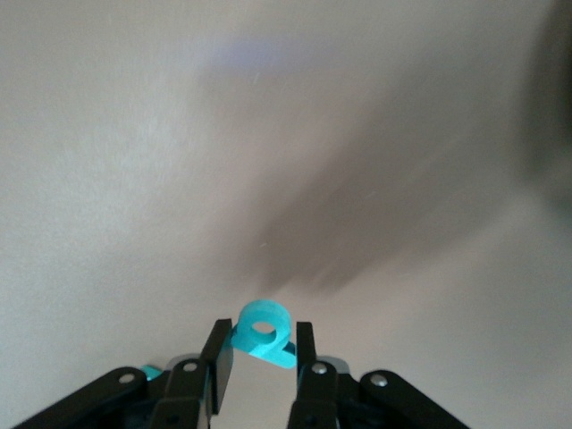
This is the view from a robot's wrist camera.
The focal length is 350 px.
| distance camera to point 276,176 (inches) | 7.2 |
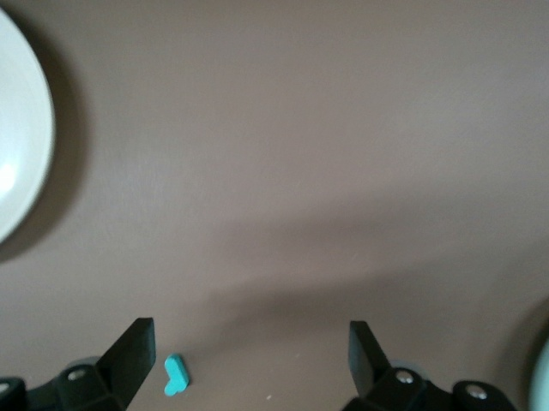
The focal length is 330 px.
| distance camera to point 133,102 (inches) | 9.5 |
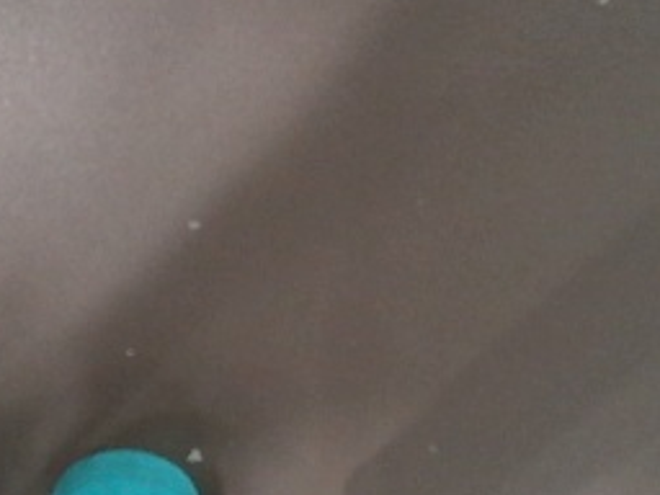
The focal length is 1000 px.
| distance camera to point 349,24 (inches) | 5.4 |
